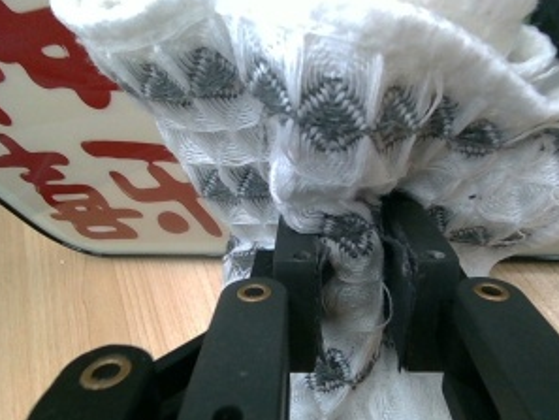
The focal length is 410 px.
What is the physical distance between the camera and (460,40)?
60 millimetres

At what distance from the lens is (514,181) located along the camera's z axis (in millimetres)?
78

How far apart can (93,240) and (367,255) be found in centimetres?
15.2

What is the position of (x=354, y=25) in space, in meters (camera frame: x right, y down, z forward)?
(0.011, -0.027, 0.059)

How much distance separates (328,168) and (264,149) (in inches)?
0.65

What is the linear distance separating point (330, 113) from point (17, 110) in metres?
0.11

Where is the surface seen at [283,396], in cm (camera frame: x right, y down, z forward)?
(0.1, 2.3, 5.1)

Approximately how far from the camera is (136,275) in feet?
0.64

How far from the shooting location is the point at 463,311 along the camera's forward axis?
63 millimetres

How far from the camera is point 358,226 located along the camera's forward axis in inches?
3.17

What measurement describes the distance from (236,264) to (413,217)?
48 millimetres

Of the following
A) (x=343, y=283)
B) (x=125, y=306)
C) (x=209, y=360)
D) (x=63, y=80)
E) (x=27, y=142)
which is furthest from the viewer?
(x=125, y=306)

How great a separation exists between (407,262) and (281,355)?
31 millimetres

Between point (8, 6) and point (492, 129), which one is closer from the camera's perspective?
point (492, 129)

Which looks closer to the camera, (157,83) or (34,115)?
(157,83)

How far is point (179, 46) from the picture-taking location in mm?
71

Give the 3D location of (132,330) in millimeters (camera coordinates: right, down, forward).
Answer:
(-63, 52, 183)

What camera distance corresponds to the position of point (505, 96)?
0.07m

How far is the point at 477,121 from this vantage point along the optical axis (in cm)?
7.2

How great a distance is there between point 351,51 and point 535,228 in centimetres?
5.7

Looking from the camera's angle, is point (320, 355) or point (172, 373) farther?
point (320, 355)

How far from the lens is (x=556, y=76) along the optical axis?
0.215 feet

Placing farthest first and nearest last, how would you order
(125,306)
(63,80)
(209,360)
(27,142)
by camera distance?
(125,306), (27,142), (63,80), (209,360)
